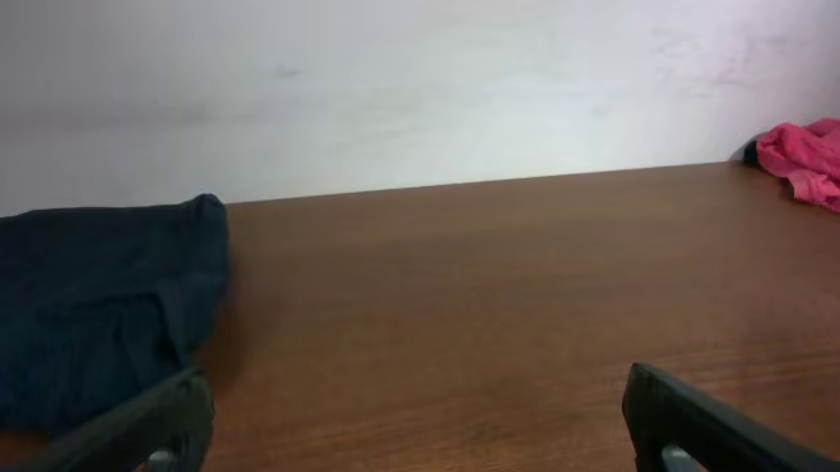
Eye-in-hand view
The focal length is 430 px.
How far to go forward till I'm level with the cloth located at <114, 270>? approx. 24.9 cm
What's the lateral misalignment of the cloth located at <114, 270> relative to the jaws? 27.0 cm left
